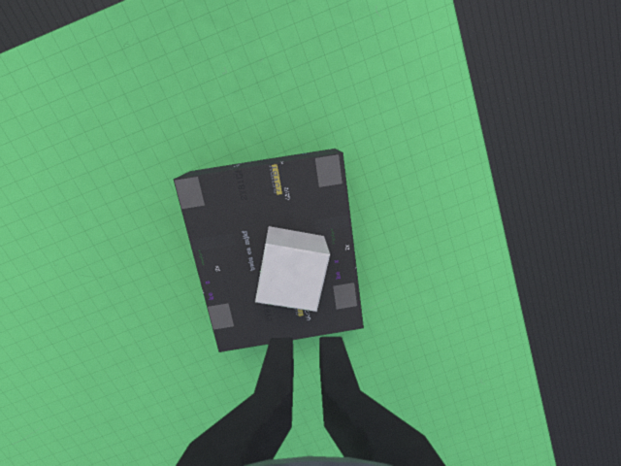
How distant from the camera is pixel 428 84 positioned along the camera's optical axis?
238mm

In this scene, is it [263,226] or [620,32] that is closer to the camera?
[263,226]

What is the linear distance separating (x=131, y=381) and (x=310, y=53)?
28.2 centimetres

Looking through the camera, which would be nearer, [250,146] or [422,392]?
[250,146]

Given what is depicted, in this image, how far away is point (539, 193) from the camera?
1.016m

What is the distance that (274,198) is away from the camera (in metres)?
0.213

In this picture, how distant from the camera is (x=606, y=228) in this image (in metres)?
1.062

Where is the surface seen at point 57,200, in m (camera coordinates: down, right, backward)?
(-0.022, -0.173, -0.244)

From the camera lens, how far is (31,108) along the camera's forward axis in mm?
227

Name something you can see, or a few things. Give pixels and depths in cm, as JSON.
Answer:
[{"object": "cube", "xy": [292, 269], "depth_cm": 19.0}, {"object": "box", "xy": [239, 237], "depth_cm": 21.9}]

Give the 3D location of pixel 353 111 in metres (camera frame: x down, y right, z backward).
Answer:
(-0.082, 0.029, -0.240)

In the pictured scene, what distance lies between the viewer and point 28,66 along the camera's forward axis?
22.0 cm

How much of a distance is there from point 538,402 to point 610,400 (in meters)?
1.336

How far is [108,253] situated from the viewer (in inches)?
10.14

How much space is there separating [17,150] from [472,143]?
1.003 ft

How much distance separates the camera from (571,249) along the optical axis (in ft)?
3.527

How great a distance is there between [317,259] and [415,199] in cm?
10.9

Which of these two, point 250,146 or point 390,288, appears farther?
point 390,288
